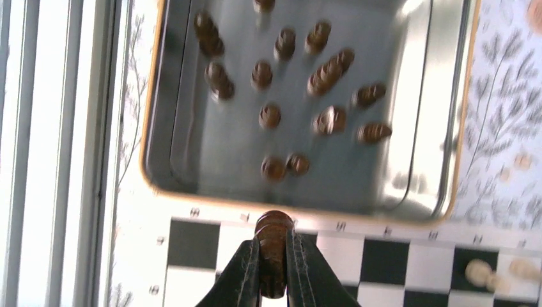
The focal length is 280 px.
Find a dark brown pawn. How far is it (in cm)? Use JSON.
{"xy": [375, 131], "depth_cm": 19.1}
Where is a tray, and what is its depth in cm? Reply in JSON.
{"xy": [387, 179], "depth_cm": 21.1}
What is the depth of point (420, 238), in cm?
21.4
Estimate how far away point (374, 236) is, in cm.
21.2
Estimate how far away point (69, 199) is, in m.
0.200
